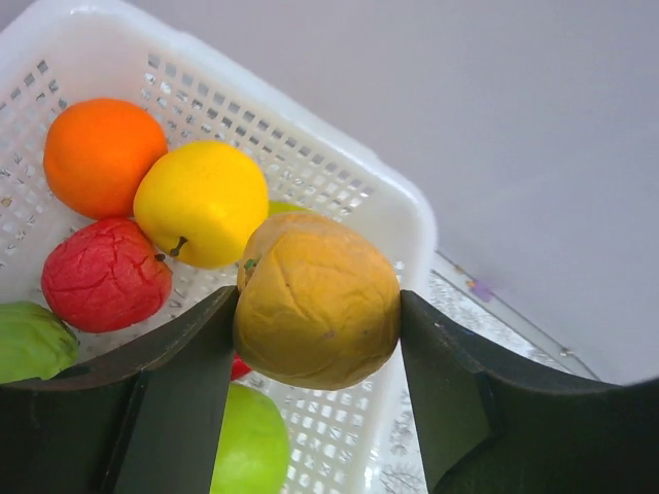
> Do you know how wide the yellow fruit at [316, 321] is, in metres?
0.051 m
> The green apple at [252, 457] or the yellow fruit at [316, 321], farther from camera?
the green apple
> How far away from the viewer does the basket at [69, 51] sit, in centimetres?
22.6 cm
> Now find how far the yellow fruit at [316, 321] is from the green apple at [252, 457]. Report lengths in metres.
0.145 m
